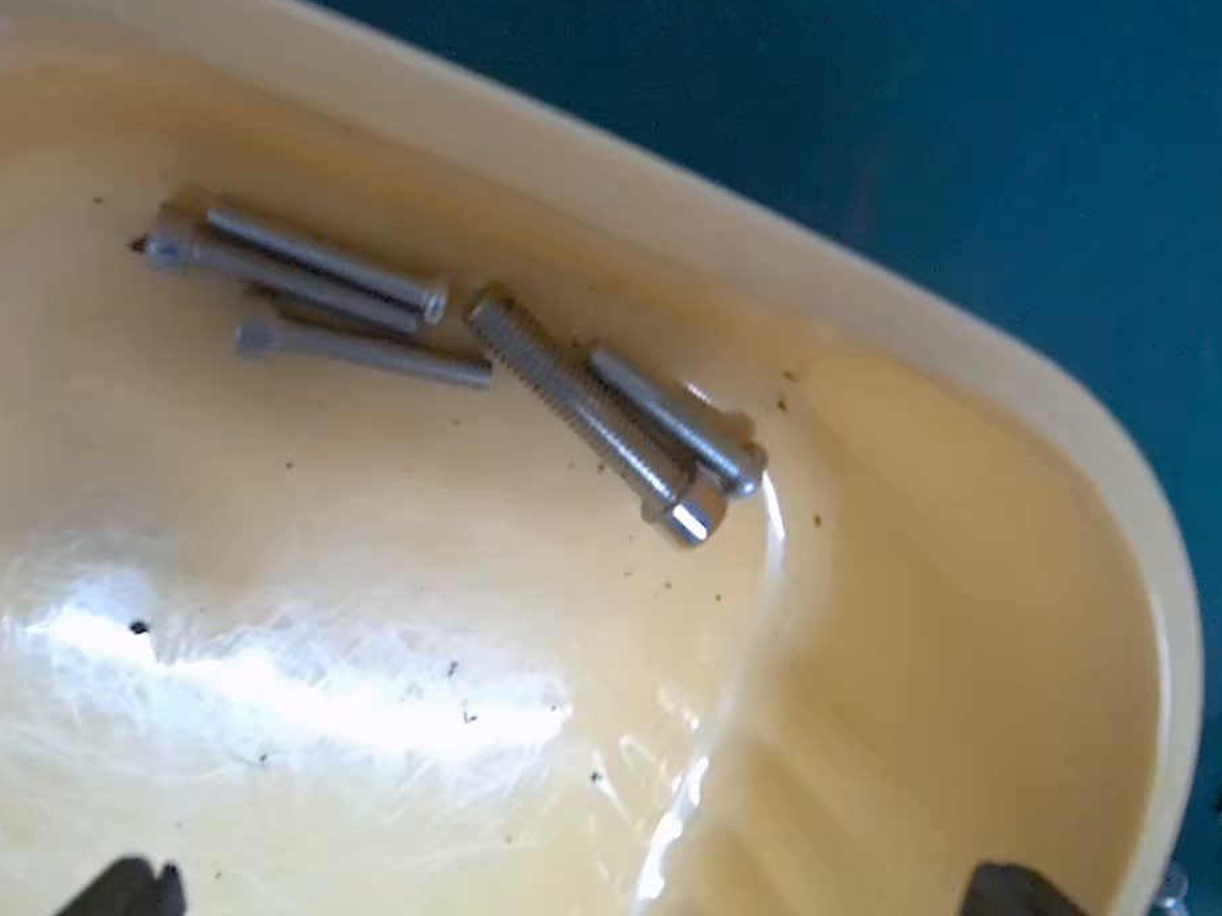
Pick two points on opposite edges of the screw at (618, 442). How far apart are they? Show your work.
Physical size ~ 5.0 cm
Opposite edges: (469, 308), (716, 529)
Size in pixels = sqrt((716 - 469)**2 + (529 - 308)**2) = 331 px
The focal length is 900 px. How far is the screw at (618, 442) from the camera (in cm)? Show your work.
Distance from the camera = focal length * physical size / size in pixels = 900 * 5.0 / 331 = 13.6 cm
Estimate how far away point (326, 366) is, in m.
0.127
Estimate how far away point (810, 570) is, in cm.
15.0
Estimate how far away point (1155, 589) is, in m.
0.101
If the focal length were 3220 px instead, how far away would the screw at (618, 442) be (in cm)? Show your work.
Distance from the camera = focal length * physical size / size in pixels = 3220 * 5.0 / 331 = 48.6 cm
